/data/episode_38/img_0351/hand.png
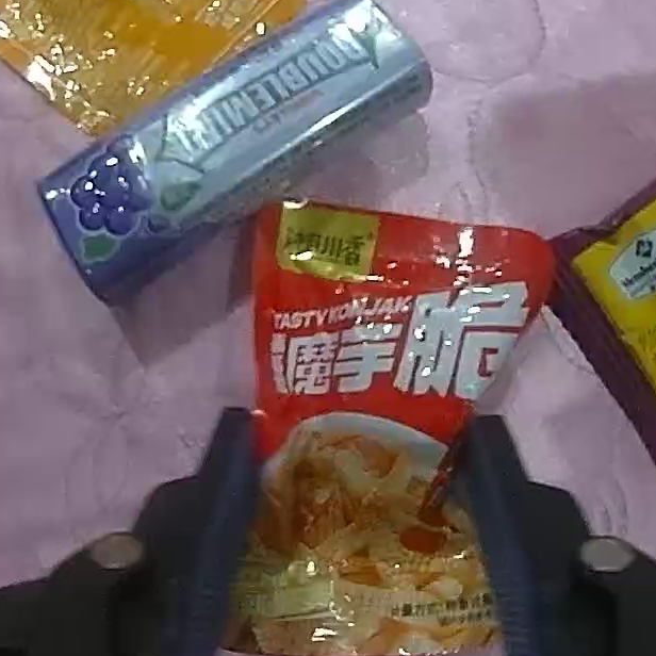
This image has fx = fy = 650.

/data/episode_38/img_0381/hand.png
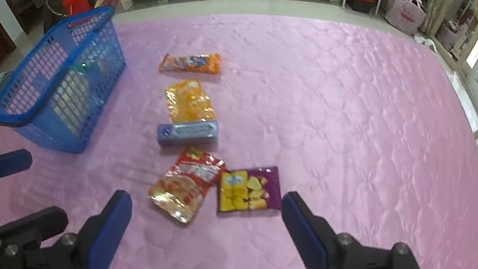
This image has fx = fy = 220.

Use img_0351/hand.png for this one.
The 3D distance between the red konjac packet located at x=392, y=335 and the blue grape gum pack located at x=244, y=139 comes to 43 millimeters.
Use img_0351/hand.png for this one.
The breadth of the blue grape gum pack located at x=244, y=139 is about 28 millimeters.
